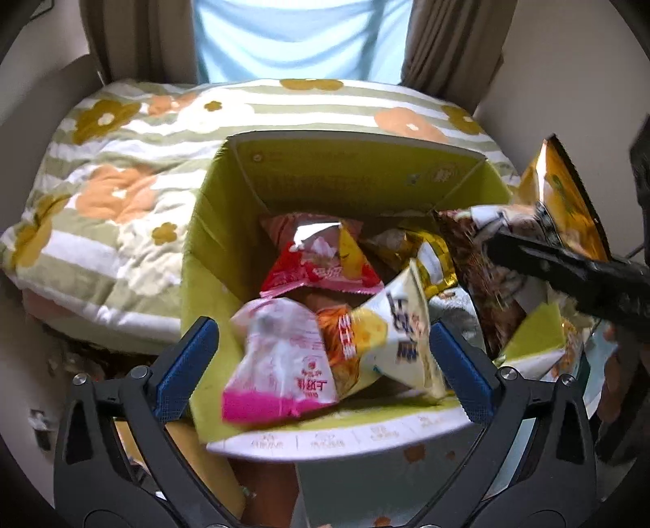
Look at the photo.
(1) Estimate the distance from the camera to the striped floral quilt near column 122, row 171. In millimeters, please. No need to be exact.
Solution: 525
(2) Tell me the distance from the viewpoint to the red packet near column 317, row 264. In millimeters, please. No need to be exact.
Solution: 217
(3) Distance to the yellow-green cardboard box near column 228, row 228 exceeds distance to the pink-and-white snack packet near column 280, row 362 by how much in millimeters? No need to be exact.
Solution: 52
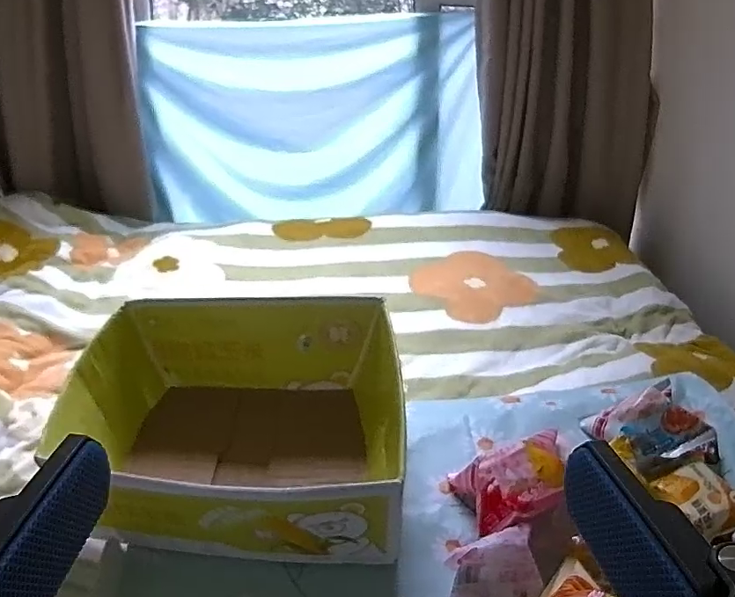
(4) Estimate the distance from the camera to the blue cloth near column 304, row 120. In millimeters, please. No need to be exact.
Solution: 1645
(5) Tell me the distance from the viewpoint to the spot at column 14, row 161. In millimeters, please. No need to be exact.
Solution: 1414
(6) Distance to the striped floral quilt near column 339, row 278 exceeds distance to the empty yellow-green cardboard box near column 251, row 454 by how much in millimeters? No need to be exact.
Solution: 707
